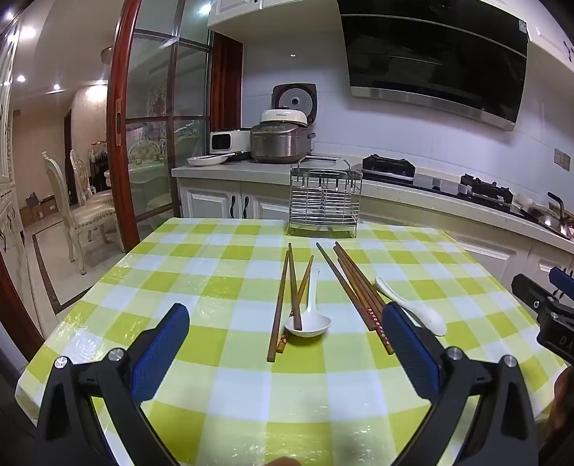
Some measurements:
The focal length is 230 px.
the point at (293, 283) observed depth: 350 mm.
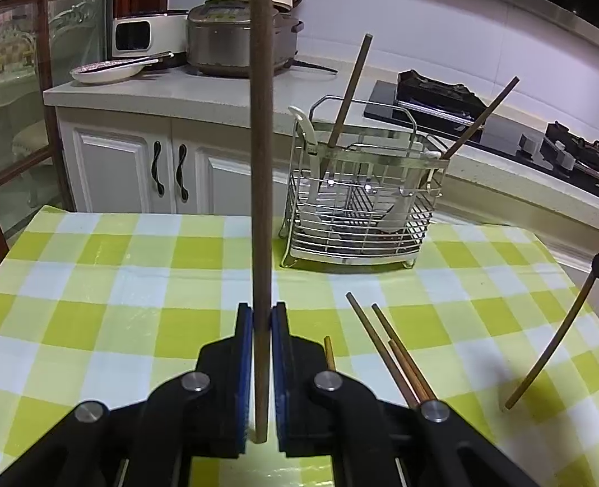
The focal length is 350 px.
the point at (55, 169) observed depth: 918 mm.
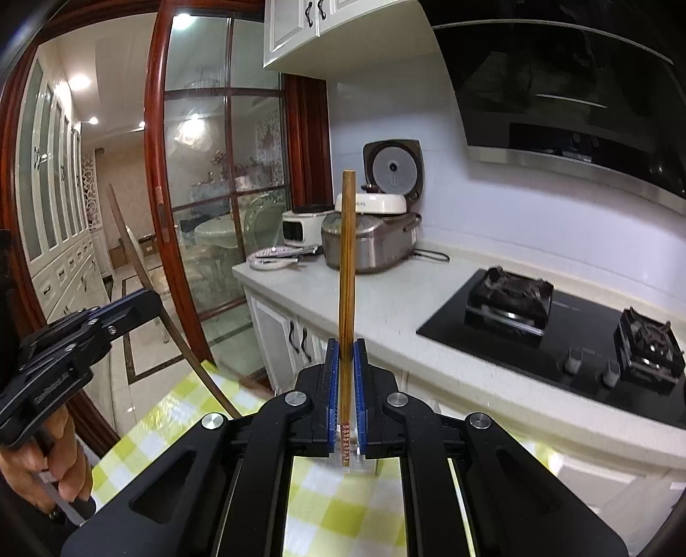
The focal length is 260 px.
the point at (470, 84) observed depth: 495 mm.
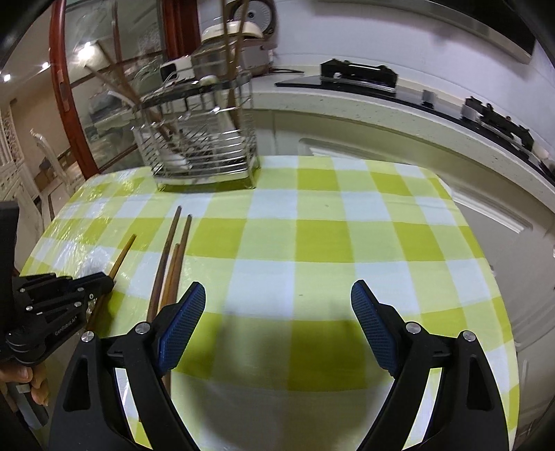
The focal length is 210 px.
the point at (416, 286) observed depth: 165 mm.
